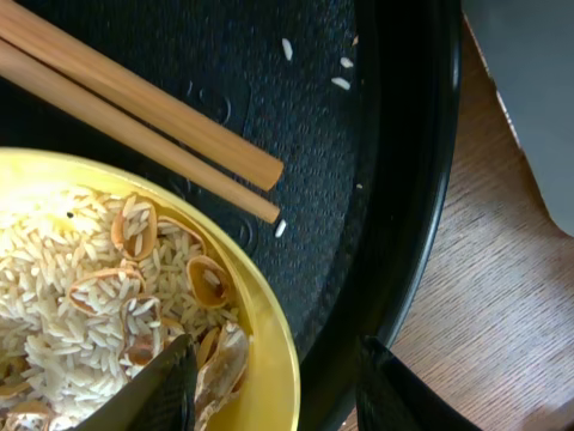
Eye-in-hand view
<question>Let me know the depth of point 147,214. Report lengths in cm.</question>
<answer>11.6</answer>
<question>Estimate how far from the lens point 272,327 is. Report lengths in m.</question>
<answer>0.098</answer>
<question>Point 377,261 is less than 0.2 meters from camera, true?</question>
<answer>yes</answer>
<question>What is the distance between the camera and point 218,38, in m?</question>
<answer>0.115</answer>
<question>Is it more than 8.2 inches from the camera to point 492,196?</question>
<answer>no</answer>
